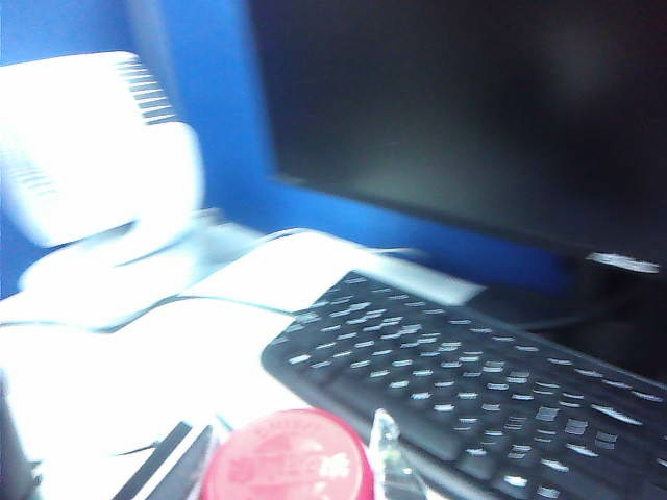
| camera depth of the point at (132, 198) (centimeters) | 53.7 |
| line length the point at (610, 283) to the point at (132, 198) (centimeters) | 47.8 |
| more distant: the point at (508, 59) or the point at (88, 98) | point at (88, 98) |
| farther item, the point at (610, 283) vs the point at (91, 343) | point at (91, 343) |
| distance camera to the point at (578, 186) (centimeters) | 29.1 |
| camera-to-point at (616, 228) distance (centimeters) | 28.9 |
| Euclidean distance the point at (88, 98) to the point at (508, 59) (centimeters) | 41.7 |
